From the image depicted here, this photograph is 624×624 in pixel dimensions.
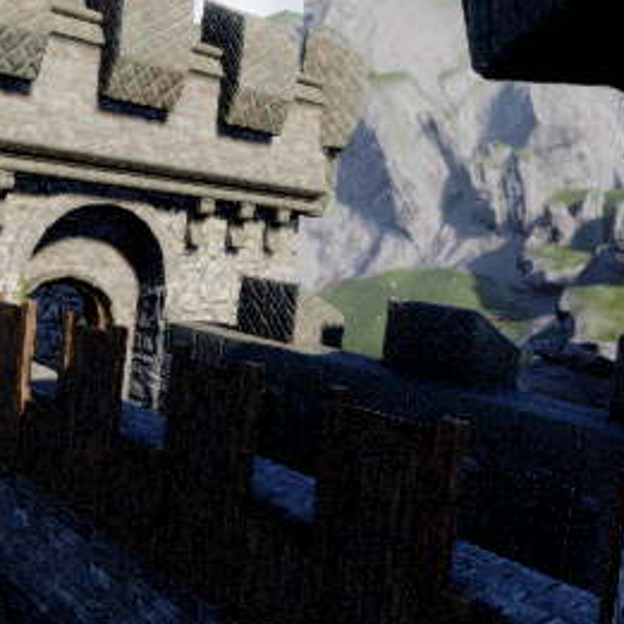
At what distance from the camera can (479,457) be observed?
380 inches

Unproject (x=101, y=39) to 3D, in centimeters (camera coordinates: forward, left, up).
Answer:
(1115, 326, 421)

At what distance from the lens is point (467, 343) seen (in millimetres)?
10470

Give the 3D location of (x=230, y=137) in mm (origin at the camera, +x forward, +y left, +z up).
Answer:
(13556, 1547, 3153)

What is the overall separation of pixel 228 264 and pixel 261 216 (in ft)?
4.08

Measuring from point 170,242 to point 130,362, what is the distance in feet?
8.07

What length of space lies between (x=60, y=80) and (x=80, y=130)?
2.64 ft

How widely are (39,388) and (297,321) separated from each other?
14.2 ft

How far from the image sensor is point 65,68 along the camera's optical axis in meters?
10.9

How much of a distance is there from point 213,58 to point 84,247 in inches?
158

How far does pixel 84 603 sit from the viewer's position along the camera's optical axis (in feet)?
28.4

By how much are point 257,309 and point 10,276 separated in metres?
4.10

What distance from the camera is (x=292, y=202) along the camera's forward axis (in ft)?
49.6

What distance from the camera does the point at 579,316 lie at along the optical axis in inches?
2040

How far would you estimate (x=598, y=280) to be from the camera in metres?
75.9

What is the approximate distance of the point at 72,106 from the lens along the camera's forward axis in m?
11.0

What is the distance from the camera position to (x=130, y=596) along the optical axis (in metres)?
8.10

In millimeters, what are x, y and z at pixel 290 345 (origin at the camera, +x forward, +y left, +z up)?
(12323, 460, -497)
